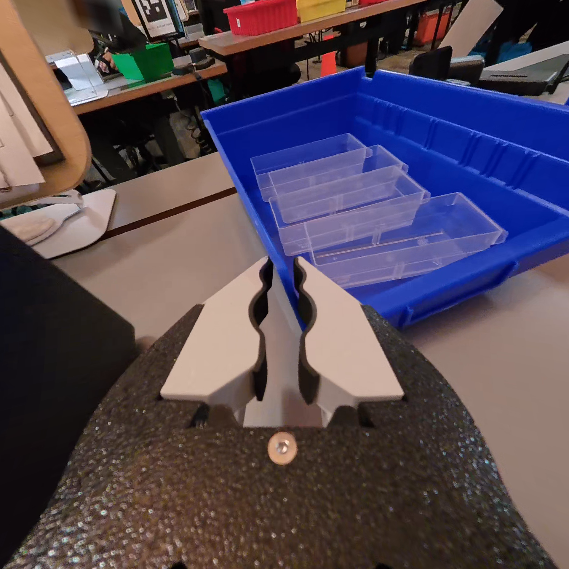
> What's the camera's distance to point column 170, row 15?
around 1623 mm
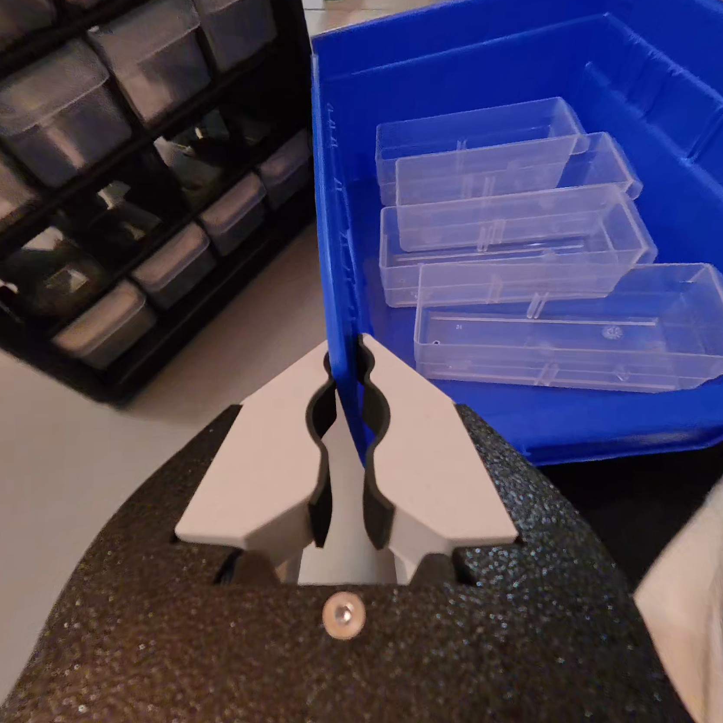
> What's the camera's distance to point column 623, row 185?
around 211 mm
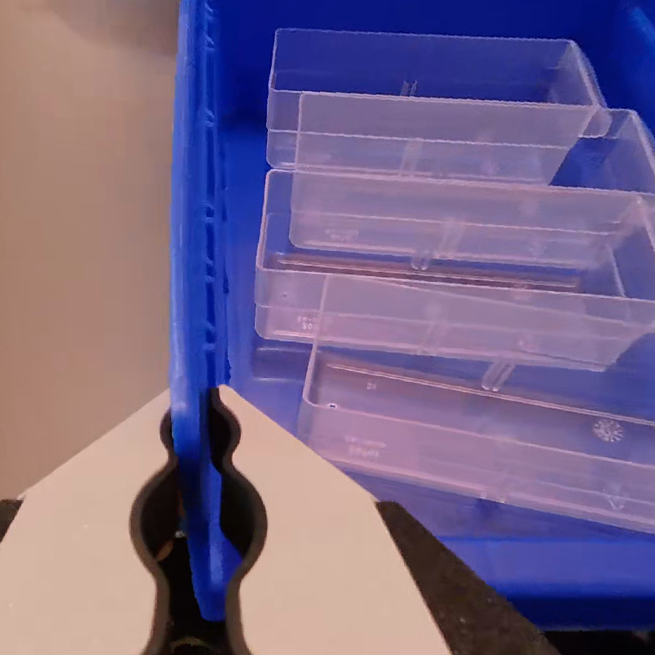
> What's the camera's distance to point column 127, row 164?
around 314 mm
